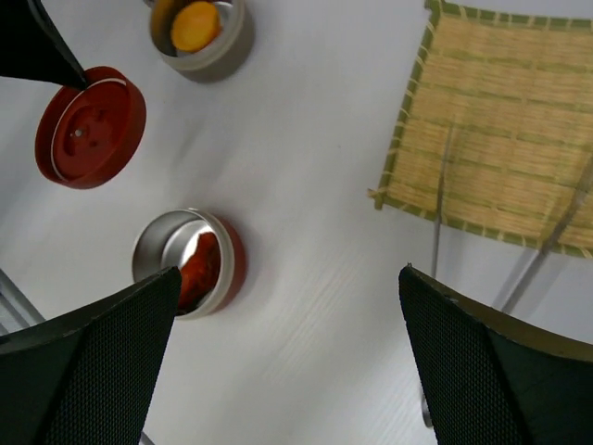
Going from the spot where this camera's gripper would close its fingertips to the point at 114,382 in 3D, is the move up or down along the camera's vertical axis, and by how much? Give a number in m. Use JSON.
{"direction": "down", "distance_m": 0.022}

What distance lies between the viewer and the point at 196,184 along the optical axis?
0.428 metres

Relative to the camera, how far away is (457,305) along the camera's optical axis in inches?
4.08

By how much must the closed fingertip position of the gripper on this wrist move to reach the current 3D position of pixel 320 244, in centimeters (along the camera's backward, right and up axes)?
(-22.6, 2.8, 0.1)

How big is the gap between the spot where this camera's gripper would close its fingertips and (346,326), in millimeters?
228

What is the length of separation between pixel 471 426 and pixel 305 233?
0.969 feet

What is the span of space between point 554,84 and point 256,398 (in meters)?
0.416

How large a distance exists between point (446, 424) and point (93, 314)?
0.104m

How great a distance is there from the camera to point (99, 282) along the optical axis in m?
0.453

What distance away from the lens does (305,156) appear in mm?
392

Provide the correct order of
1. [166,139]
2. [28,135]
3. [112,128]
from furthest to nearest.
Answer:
1. [28,135]
2. [166,139]
3. [112,128]

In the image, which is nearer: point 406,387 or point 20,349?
point 20,349

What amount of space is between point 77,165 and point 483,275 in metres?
0.372

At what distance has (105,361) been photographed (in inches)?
3.60

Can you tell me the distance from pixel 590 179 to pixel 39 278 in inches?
24.95

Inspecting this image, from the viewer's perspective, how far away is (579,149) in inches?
12.34

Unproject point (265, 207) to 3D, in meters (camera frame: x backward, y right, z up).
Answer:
(-0.399, -0.034, 0.020)

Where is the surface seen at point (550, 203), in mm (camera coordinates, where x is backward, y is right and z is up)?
(-313, 222, 19)

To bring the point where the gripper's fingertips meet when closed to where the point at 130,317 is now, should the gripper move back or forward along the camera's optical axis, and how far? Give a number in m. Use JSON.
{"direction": "back", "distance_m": 0.044}

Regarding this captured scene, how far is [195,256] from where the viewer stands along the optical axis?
0.372 meters

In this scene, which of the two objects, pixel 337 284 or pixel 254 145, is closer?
pixel 337 284

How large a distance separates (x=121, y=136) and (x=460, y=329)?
0.974 ft

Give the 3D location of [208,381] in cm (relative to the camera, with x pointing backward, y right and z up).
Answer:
(-39.3, -9.5, -16.9)

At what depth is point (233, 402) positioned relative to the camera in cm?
38.1

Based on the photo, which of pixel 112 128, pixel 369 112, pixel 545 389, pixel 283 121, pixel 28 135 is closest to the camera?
pixel 545 389

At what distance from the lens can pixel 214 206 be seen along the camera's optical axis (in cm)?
41.8
